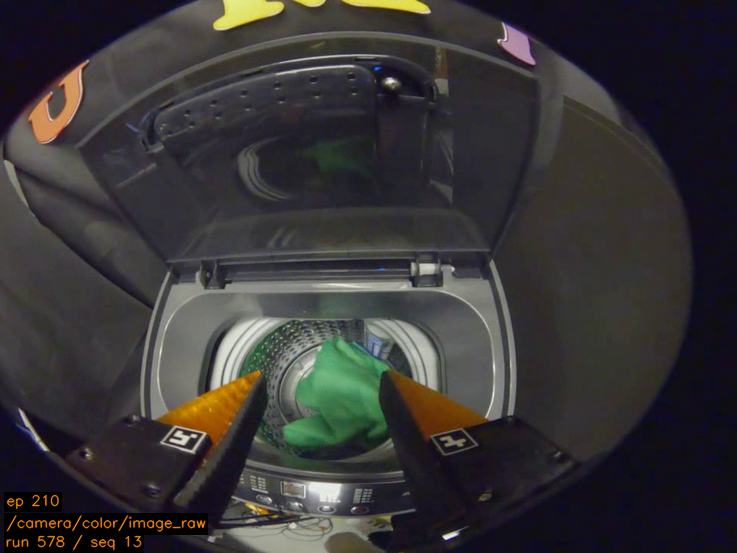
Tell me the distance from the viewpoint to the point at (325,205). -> 178 mm
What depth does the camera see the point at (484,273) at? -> 226 mm
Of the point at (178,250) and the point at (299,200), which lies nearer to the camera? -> the point at (299,200)
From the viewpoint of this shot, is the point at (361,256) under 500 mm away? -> yes
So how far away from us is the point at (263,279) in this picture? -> 218 mm
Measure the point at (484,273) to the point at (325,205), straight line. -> 165 mm
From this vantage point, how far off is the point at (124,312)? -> 565 mm
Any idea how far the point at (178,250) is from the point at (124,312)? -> 812 mm
